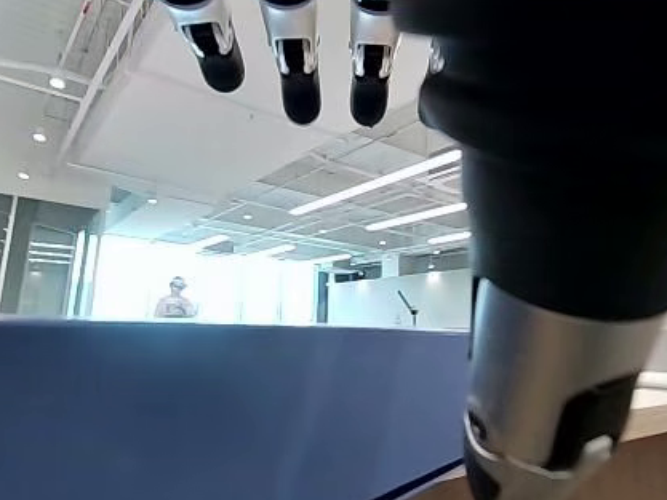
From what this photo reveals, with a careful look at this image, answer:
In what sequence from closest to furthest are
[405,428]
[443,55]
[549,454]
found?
[443,55]
[549,454]
[405,428]

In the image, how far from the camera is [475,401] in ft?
0.28

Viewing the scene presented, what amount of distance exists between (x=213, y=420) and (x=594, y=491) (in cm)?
41.1

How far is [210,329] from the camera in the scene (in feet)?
0.29

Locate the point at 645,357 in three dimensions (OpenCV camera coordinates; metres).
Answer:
(0.046, 0.016, 0.075)

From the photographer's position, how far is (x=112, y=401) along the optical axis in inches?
3.81

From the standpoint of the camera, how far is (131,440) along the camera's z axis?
9.9cm

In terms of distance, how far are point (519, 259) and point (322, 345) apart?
0.05 meters

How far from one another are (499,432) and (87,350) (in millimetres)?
74

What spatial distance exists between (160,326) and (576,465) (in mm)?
74

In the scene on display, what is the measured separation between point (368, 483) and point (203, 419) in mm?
45

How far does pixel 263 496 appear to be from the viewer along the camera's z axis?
9.2cm

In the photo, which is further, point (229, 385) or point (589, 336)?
point (229, 385)

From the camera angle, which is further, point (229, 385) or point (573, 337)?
point (229, 385)

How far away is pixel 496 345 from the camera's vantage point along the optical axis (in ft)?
0.25

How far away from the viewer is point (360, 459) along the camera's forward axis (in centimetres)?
11.7

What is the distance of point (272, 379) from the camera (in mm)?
96

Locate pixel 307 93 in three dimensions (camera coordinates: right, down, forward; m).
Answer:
(-0.009, -0.058, 0.182)

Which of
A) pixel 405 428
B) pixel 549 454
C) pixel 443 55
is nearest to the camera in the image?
pixel 443 55

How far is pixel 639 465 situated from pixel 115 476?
0.40 meters

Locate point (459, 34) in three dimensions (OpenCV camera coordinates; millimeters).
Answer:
(14, -24, 54)

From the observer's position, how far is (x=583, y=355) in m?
0.07

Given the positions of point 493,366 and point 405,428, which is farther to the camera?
point 405,428
